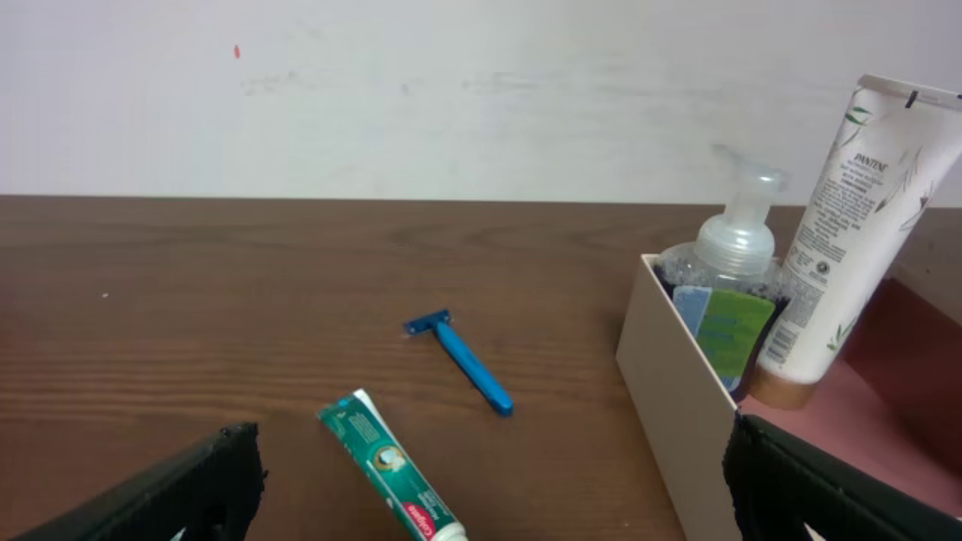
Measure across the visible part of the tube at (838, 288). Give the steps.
True span: about 20.8 cm
Endpoints: (790, 407), (921, 87)
Span in pixels = sqrt((921 - 790)^2 + (407 - 87)^2) = 346 px
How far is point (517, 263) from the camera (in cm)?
49.5
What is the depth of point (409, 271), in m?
0.474
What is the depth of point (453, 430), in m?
0.311
